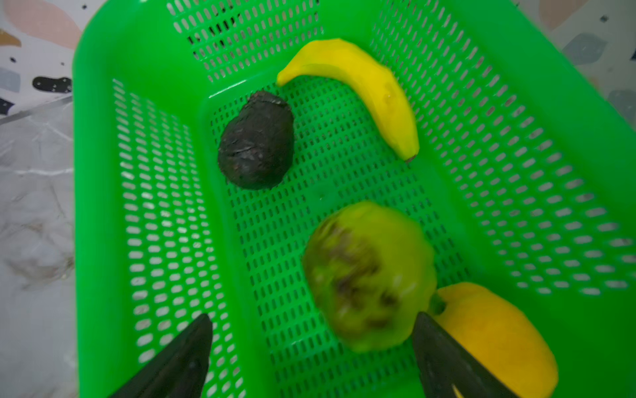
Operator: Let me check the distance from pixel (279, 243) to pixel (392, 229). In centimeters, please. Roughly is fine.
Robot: 11 cm
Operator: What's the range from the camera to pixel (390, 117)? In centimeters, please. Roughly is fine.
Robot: 18 cm
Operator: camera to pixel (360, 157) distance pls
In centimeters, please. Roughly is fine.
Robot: 21 cm
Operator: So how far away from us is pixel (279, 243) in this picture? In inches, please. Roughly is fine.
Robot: 8 in
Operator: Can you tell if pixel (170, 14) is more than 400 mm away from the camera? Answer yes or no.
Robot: No
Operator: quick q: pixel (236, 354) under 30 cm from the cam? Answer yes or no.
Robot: Yes
